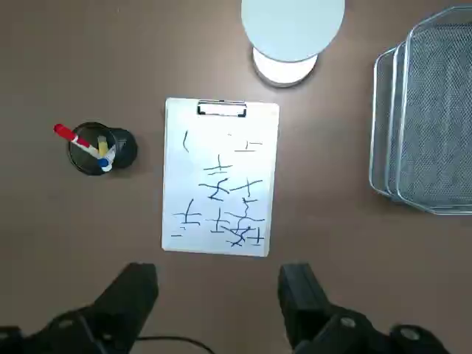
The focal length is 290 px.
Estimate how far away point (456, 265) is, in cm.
58.5
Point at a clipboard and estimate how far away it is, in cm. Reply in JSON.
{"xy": [220, 153], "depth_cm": 56.7}
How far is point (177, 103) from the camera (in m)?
0.56
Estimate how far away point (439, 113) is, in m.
0.49
